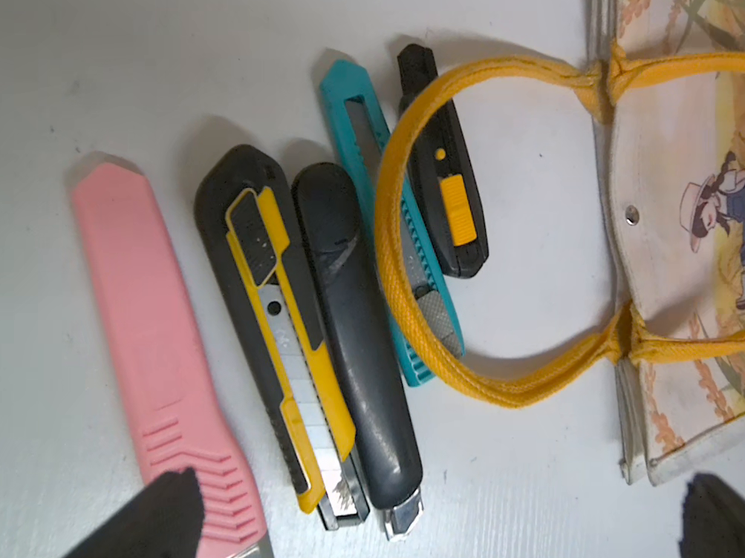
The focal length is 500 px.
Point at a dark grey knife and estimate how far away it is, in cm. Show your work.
Position in the image: (354, 328)
Opposite edges: (319, 163), (403, 534)
Size in the image = sqrt((403 - 319)^2 + (534 - 163)^2) = 380 px
True size: about 16.2 cm
Depth = focal length * true size / size in the image = 500 * 16.2 / 380 = 21.3 cm
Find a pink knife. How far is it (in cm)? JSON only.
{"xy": [161, 343], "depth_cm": 17.7}
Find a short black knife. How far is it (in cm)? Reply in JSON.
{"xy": [443, 176], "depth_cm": 24.0}
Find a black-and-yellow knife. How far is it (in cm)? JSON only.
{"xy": [269, 313], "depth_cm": 19.2}
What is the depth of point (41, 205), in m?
0.169
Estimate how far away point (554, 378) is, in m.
0.281
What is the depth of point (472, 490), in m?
0.255
